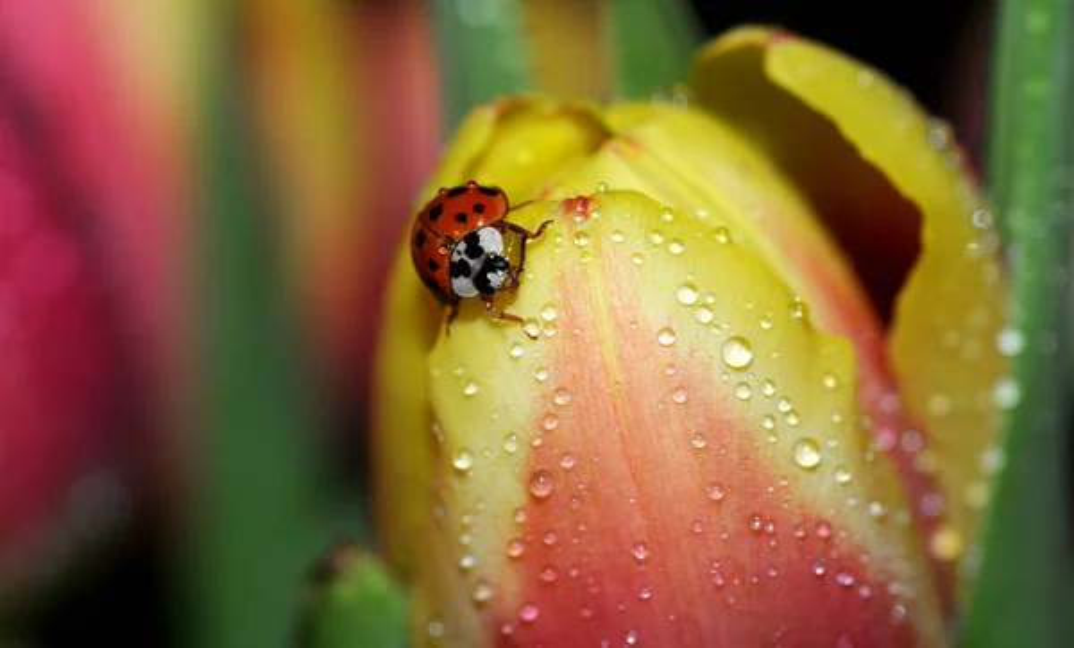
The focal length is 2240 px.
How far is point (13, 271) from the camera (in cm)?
14.4
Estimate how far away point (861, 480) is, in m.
0.10
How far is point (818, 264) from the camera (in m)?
0.11
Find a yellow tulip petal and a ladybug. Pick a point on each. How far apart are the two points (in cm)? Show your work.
Yellow tulip petal: pixel (883, 230), depth ≈ 11.6 cm
Ladybug: pixel (468, 247), depth ≈ 10.4 cm
Difference across the image ≈ 2.1 cm
Depth difference = 11.6 − 10.4 = 1.2 cm
Total distance = √(difference across the image² + depth difference²) = √(2.1² + 1.2²) = 2.4 cm
